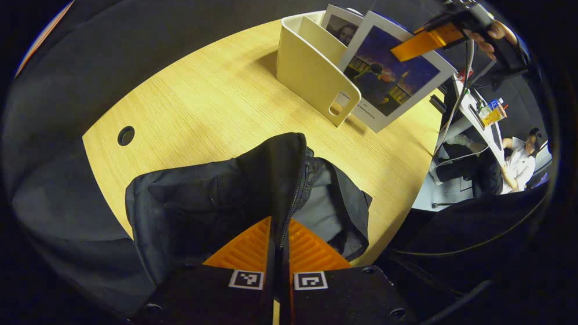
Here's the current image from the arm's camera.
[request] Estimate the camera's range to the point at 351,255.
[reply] Close to 0.316 meters.
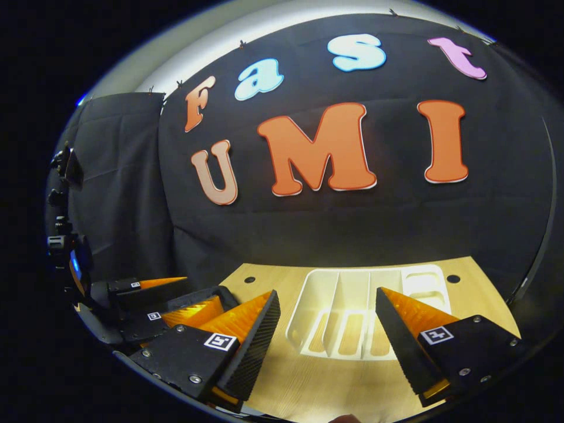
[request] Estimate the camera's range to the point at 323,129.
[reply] Close to 0.525 meters.
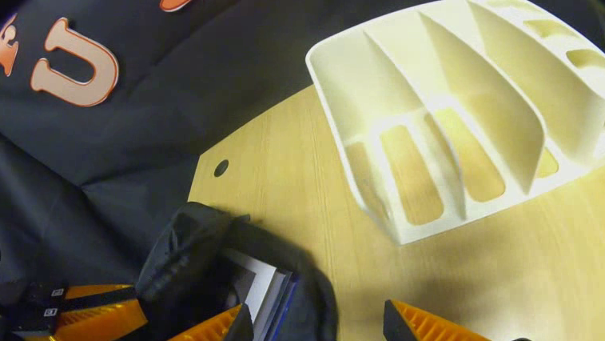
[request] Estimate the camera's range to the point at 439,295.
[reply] Close to 0.206 meters.
